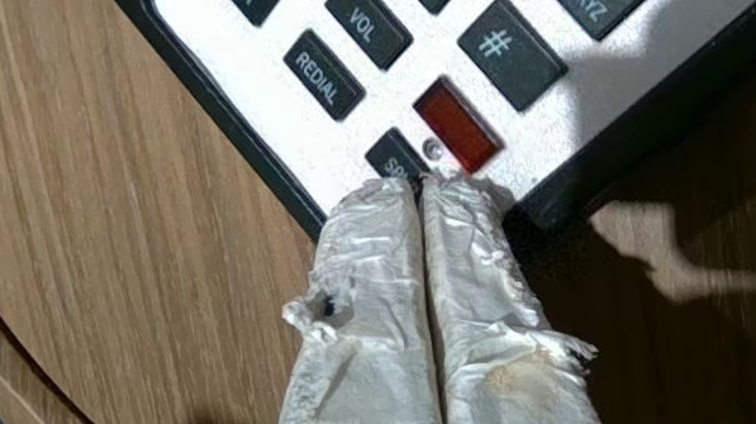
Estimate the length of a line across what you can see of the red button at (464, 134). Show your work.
Real size ≈ 1.5 cm
Endpoints: (428, 90), (486, 161)
Size in the image = √((486 − 428)² + (161 − 90)²) = 92 px
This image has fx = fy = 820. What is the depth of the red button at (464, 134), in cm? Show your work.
Distance = focal length × real size ÷ size in the image = 820 × 1.5 ÷ 92 = 13.4 cm
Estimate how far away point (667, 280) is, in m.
0.156
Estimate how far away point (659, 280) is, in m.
0.156
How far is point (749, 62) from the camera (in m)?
0.107
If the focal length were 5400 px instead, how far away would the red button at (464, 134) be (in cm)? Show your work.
Distance = focal length × real size ÷ size in the image = 5400 × 1.5 ÷ 92 = 88.0 cm
